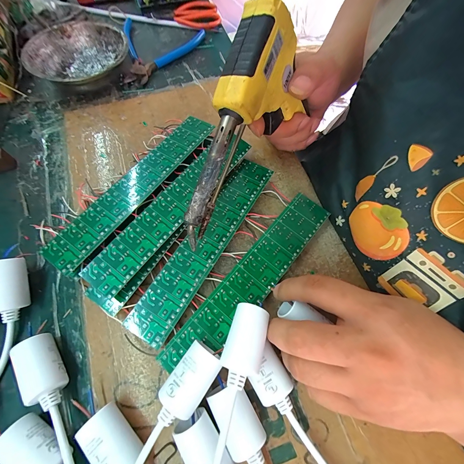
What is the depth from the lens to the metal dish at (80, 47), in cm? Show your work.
Edges: (20, 51), (128, 51)
Real span across the line of sight ~ 14.5 cm
Span in the image = 128 - 20 = 108 px
Focal length ~ 240 px
Distance = focal length * real span / span in the image = 240 * 14.5 / 108 = 32.2 cm
